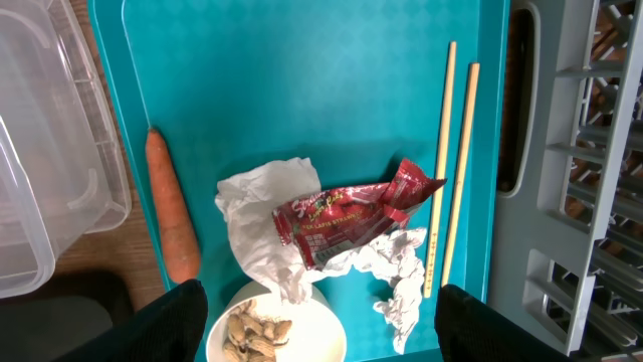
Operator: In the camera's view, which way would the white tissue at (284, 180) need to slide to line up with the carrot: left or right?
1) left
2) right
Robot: 1
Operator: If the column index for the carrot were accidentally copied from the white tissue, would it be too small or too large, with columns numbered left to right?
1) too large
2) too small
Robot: 1
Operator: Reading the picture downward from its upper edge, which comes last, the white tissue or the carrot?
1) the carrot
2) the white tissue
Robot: 1
